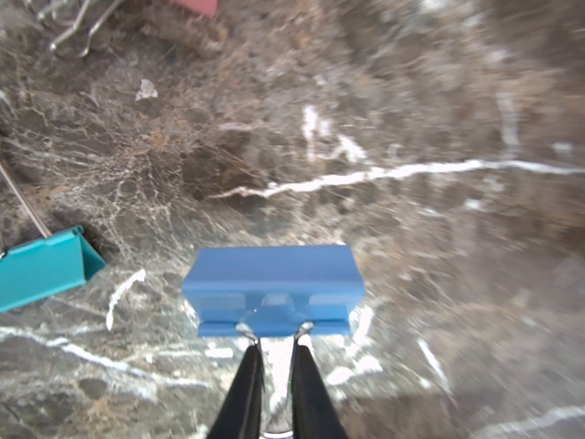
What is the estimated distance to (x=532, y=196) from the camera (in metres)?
0.183

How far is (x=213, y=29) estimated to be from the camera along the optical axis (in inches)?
4.55

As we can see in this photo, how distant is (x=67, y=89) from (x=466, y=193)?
23.3 centimetres

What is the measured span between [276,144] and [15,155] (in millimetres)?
127

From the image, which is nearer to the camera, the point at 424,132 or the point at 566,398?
the point at 424,132

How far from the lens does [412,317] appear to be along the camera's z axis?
0.616 feet

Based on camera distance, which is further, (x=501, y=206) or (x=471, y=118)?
(x=501, y=206)

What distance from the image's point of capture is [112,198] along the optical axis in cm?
12.3

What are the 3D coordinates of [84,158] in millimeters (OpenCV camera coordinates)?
(-104, -28, 116)

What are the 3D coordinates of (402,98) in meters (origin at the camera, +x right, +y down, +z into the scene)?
(0.062, -0.065, 0.145)

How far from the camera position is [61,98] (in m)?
0.108

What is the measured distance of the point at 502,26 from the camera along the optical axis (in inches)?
5.82

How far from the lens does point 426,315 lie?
0.190 metres

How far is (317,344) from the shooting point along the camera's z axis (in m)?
0.175

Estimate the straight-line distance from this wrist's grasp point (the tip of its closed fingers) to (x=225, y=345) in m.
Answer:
0.080

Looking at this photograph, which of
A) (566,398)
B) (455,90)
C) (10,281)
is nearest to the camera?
(10,281)

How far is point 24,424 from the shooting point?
143 mm

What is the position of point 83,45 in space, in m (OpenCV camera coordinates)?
(-0.096, -0.074, 0.106)

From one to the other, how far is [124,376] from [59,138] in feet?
0.447

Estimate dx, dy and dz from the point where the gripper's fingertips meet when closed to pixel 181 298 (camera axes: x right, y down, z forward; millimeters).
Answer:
(-62, -5, 50)

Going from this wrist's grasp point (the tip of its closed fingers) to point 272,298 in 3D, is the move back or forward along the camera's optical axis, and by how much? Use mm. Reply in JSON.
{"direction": "back", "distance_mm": 17}

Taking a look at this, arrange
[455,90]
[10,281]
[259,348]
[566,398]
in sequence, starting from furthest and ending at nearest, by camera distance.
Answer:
[566,398] → [455,90] → [10,281] → [259,348]

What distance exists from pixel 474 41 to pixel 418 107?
45 mm

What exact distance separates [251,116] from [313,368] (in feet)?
0.366

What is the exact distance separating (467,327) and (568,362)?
0.129m

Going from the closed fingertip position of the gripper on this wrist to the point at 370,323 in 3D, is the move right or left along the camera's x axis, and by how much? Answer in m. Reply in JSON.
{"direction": "right", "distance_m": 0.061}

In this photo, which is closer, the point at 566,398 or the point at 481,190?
the point at 481,190
